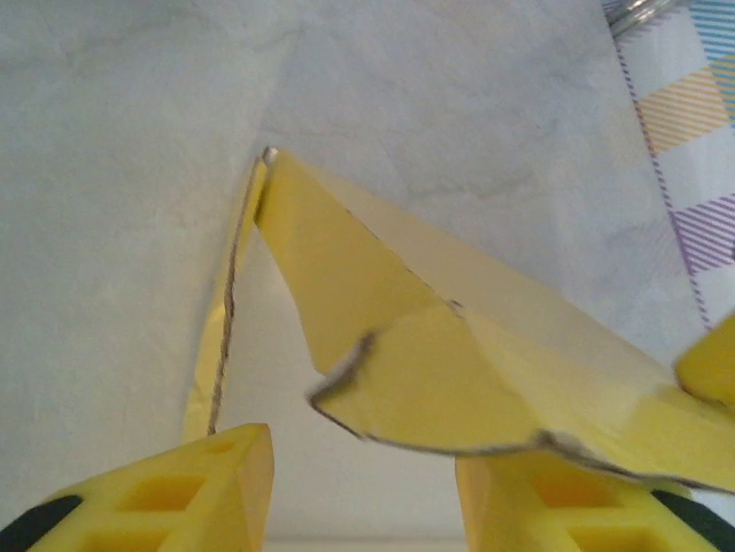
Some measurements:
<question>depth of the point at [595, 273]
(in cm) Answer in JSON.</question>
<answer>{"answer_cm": 38.9}</answer>
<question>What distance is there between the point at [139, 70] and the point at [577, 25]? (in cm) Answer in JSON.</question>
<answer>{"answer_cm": 53.7}</answer>
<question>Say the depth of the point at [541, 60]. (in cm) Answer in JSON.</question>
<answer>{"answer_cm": 43.9}</answer>
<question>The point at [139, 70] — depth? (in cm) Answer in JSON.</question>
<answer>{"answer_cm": 18.3}</answer>
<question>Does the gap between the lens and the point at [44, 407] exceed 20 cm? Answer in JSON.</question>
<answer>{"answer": false}</answer>
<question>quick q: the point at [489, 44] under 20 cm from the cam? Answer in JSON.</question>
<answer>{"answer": false}</answer>
